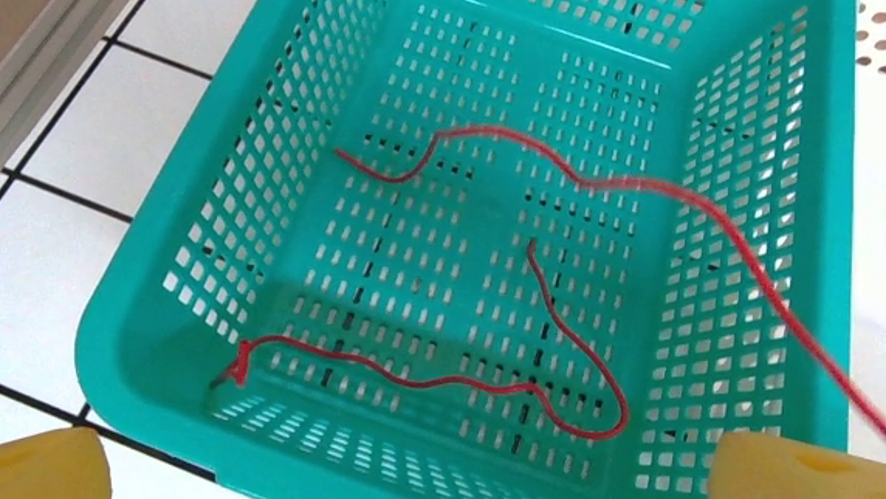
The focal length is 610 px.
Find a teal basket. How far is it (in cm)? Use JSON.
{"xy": [648, 17], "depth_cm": 38.3}
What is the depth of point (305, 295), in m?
0.316
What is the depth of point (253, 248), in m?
0.286
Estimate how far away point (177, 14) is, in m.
0.382
